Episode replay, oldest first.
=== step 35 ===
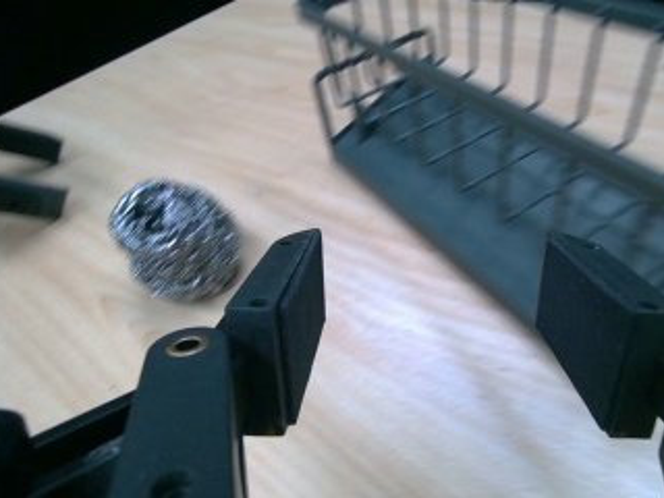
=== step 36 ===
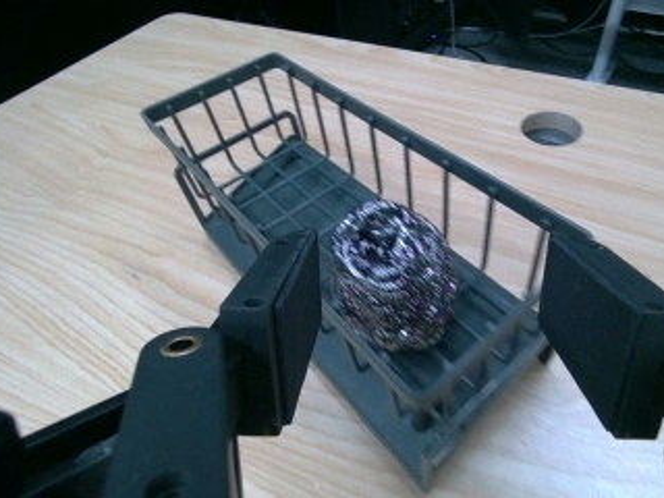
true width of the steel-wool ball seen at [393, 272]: 0.051 m
